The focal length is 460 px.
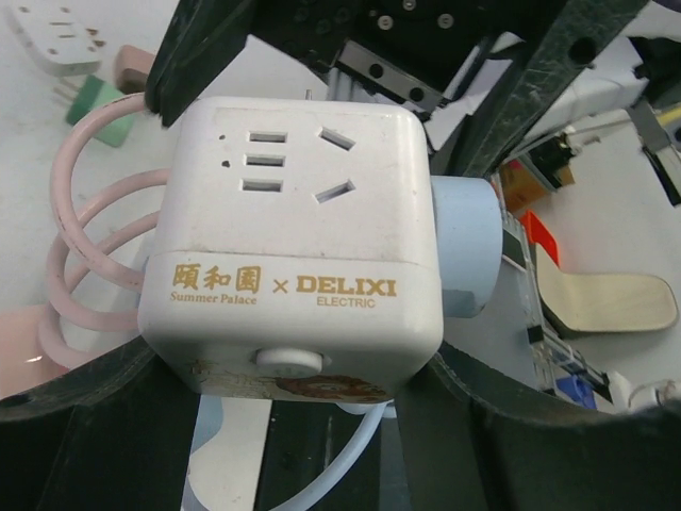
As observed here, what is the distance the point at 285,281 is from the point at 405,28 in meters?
0.144

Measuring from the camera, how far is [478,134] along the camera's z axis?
0.147 metres

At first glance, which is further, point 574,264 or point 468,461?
point 574,264

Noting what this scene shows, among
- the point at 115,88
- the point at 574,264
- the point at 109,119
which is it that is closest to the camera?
the point at 109,119

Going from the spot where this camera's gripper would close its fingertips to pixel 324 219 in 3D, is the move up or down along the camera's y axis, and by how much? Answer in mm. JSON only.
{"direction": "up", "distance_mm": 25}

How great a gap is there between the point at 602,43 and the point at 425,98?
69 mm

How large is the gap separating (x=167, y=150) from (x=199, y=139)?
14.27 inches

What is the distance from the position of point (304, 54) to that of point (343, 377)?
149mm

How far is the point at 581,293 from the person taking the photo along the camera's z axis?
2.311 meters

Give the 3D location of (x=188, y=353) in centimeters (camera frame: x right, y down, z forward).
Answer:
(-2.9, 1.9, 8.6)

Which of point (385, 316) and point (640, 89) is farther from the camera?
point (640, 89)

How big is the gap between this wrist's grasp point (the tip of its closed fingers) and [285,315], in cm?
7.2

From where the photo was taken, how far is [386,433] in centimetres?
47.2

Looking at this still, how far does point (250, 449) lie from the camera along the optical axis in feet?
1.178

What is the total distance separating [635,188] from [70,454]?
294.2 cm

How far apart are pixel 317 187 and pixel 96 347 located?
283 mm

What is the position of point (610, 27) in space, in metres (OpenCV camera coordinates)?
(0.081, -0.068, 0.143)

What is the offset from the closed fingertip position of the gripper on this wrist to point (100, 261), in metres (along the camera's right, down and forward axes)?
(-0.071, -0.017, 0.009)

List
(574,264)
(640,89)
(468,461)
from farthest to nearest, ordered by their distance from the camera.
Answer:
(574,264) > (640,89) > (468,461)

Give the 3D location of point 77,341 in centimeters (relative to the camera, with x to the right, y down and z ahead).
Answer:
(-17.8, 5.8, 29.9)

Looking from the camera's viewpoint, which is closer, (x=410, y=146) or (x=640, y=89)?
(x=410, y=146)

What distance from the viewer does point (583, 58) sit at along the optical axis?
148mm

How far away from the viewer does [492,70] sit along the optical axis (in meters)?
0.184

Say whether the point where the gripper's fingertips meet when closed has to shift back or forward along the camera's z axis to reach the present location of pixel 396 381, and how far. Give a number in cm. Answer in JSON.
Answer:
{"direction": "back", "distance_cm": 5.0}

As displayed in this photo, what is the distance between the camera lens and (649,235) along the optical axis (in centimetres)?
235.1

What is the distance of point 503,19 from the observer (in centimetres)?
17.1

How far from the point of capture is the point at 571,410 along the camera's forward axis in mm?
68
